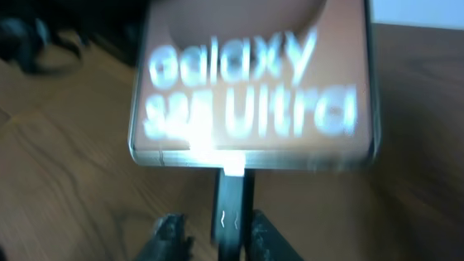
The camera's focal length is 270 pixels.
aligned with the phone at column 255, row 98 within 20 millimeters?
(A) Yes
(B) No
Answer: B
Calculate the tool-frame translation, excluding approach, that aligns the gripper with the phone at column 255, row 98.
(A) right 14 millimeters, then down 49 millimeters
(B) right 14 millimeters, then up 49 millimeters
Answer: B
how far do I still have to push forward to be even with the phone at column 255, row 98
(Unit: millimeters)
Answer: 6 millimeters
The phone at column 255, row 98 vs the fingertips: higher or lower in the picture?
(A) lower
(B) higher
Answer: B
